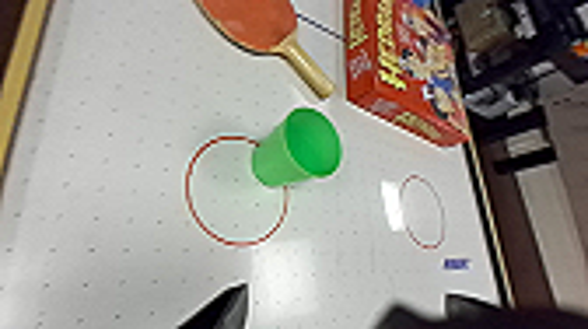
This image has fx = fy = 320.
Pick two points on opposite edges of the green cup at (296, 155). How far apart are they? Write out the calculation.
Physical span ~ 9.8 cm
Edge pixels: (264, 185), (329, 126)
Span in pixels = sqrt((329 - 264)**2 + (185 - 126)**2) = 88 px
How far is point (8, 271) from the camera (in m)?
0.23
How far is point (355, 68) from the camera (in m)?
0.52
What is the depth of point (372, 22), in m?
0.53
